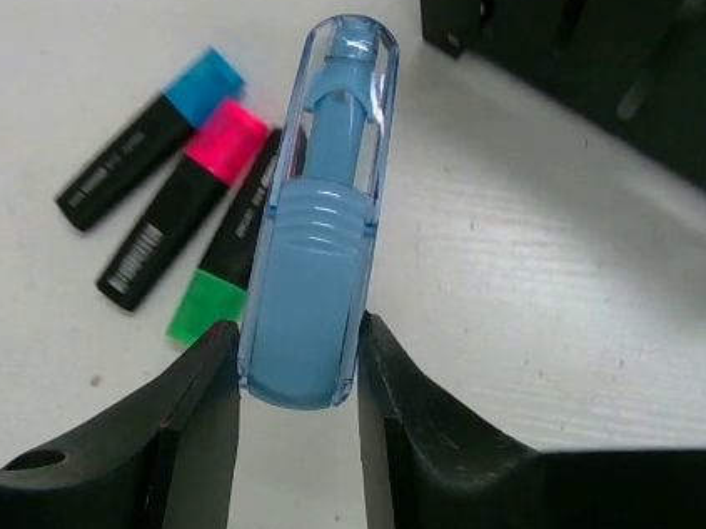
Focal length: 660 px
A vertical line starts at the photo's centre and slides sideways. To reach a side edge without ever crossing the pink cap at <229, 141>, which way should it slide, left or right? Return JSON.
=> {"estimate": "right"}
Suppose the left side of the image were blacked out. Would the blue cap at <211, 79> be hidden? Return JSON.
=> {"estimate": "yes"}
Because of the blue cap at <211, 79>, which side of the frame is the safe lane, left or right? Return JSON.
=> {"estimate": "right"}
